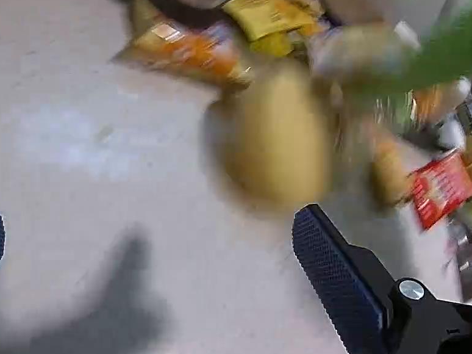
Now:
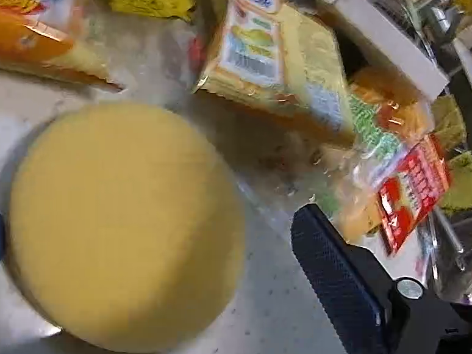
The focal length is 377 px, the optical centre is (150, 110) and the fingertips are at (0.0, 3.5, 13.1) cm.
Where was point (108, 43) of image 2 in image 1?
[250, 68]
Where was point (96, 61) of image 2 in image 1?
[245, 77]
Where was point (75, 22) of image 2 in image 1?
[234, 55]
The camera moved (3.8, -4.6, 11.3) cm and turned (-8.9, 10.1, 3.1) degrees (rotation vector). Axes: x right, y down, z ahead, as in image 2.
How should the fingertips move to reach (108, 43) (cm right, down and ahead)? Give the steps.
In image 1: (250, 68)
Lens distortion: small
With the camera's turn undone = (250, 68) rotated by (8.9, -10.1, -3.1) degrees = (179, 6)
Disparity in x = 179 - 108 = 71 px
Pixels from centre = 179 - 150 = 29 px
Depth = (focal length × move right - pixels from centre × move ahead) / disparity = (377 × 3.8 - 29 × 11.3) / 71 = (1432.6 - 327.7) / 71 = 1104.9 / 71 = 15.6 cm
Right of the camera = (x - centre x) × depth / focal length = (108 - 150) × 15.6 / 377 = -1.7 cm
Down from the camera = (y - centre y) × depth / focal length = (43 - 110) × 15.6 / 377 = -2.8 cm
From the fingertips = (right, down, depth) - fingertips = (-1.7, -2.8, 15.6) - (0.0, 3.5, 13.1) = (-1.7, -6.3, 2.5) cm
If I closed now, would that point be between the fingertips? no
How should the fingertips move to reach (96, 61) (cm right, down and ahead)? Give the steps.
In image 1: (245, 77)
Lens distortion: small
With the camera's turn undone = (245, 77) rotated by (8.9, -10.1, -3.1) degrees = (175, 15)
Disparity in x = 175 - 96 = 79 px
Pixels from centre = 175 - 150 = 25 px
Depth = (focal length × move right - pixels from centre × move ahead) / disparity = (377 × 3.8 - 25 × 11.3) / 79 = (1432.6 - 282.5) / 79 = 1150.1 / 79 = 14.6 cm
Right of the camera = (x - centre x) × depth / focal length = (96 - 150) × 14.6 / 377 = -2.1 cm
Down from the camera = (y - centre y) × depth / focal length = (61 - 110) × 14.6 / 377 = -1.9 cm
From the fingertips = (right, down, depth) - fingertips = (-2.1, -1.9, 14.6) - (0.0, 3.5, 13.1) = (-2.1, -5.4, 1.5) cm
If I closed now, would that point be between the fingertips? no
